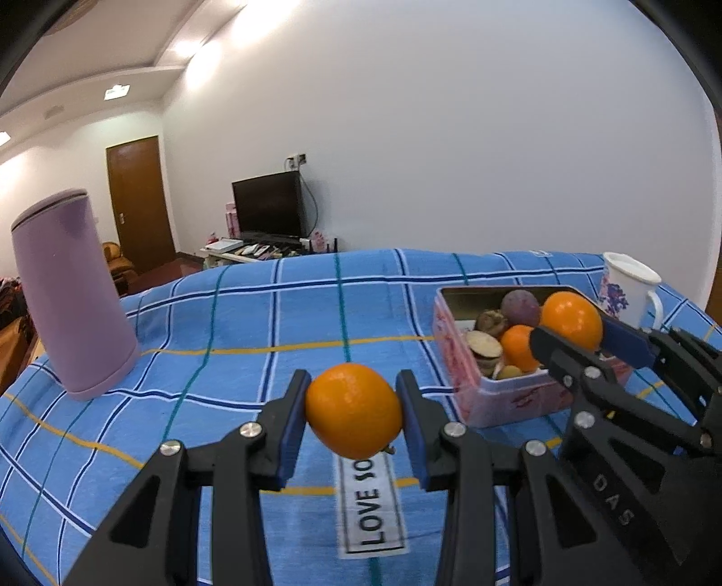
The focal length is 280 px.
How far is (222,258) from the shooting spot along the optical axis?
2.07m

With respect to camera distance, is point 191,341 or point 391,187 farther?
point 391,187

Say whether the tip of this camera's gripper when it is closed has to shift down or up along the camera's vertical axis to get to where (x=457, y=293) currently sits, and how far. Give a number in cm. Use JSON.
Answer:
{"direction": "up", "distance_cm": 5.2}

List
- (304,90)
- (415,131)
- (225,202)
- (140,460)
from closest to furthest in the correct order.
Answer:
(140,460) → (415,131) → (304,90) → (225,202)

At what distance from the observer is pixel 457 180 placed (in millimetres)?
1134

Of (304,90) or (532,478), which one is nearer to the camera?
(532,478)

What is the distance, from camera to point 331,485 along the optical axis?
0.15 meters

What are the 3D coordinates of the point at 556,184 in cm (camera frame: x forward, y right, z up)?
(85.1, 86.9, 53.3)

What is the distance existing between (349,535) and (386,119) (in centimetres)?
155.2

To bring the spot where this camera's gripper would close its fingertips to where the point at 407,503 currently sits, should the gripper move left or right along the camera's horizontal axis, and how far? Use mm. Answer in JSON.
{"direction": "right", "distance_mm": 32}

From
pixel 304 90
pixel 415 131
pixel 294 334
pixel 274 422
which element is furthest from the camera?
pixel 304 90

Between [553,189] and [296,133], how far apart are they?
5.087ft

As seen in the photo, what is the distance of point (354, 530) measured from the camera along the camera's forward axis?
0.12 metres

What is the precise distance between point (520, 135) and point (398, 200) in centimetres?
73.1

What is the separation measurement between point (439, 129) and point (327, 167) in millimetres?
729

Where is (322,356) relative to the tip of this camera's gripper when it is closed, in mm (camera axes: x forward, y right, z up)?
(139, -30, -12)

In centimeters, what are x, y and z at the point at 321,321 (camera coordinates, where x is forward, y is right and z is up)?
(30.3, -3.5, -1.4)

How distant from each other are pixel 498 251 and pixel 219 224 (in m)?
2.59

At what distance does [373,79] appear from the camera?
1098mm

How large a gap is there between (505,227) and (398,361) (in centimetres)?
114.2

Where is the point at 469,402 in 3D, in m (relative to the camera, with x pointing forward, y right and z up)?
(0.180, 0.084, -0.068)

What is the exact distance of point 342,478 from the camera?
0.15 metres

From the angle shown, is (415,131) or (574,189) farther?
(415,131)

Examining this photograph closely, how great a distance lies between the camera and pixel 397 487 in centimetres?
14.2

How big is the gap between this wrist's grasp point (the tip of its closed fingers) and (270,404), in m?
0.05

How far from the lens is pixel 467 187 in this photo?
1.12 meters

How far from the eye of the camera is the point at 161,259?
3467mm
